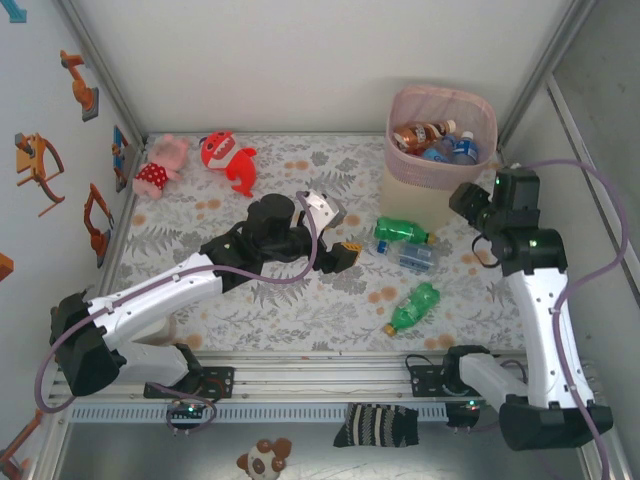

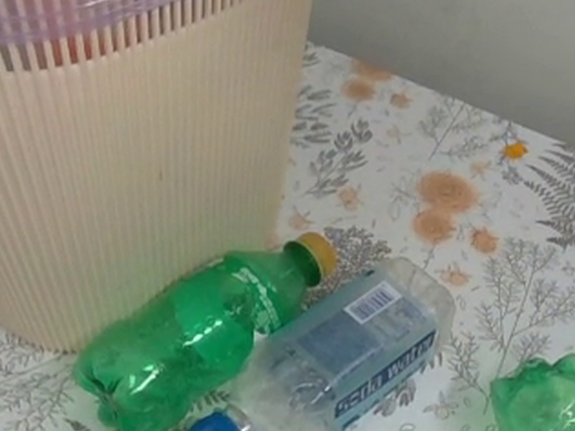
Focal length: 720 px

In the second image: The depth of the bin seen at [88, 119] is twelve inches.
